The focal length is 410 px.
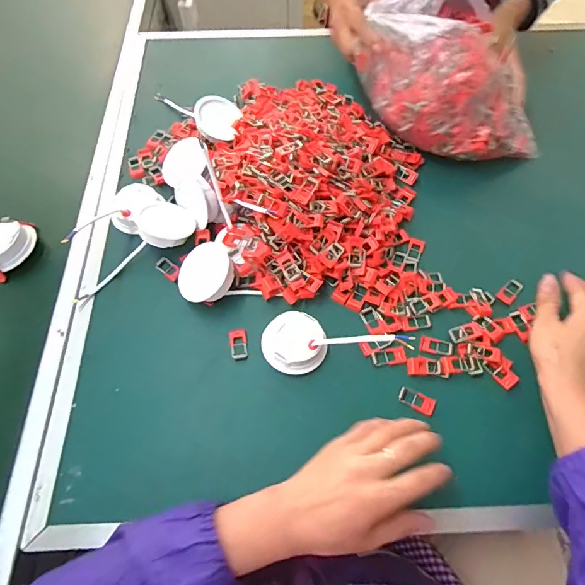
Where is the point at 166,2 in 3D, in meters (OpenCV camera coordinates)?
(-0.294, -0.676, 0.963)

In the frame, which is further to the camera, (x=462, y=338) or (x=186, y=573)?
(x=462, y=338)

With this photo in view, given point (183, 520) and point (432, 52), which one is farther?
point (432, 52)

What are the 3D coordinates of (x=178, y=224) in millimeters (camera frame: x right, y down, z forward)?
(-151, -90, 544)

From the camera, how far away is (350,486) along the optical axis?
326mm

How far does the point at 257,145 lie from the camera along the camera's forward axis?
0.54 m

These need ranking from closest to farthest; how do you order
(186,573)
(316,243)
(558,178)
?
(186,573) → (316,243) → (558,178)

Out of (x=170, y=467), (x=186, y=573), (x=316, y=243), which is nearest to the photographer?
(x=186, y=573)

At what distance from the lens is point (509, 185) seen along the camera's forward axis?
917mm

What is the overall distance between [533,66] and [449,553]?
35.39 inches

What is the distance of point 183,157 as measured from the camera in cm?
55.5

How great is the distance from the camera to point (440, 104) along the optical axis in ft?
1.73

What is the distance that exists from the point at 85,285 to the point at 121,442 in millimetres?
200

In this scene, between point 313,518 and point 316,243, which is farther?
point 316,243

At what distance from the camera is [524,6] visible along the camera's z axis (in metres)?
0.61

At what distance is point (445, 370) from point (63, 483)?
0.41 m

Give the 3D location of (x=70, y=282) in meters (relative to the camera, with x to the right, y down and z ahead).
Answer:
(-0.278, -0.013, 0.519)

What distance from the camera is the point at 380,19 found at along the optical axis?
533 millimetres

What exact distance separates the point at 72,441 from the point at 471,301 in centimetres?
46.5

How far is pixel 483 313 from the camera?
1.584ft

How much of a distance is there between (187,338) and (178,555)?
0.731 ft

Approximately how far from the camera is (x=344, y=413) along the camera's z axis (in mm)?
459

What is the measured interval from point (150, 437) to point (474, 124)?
0.55m
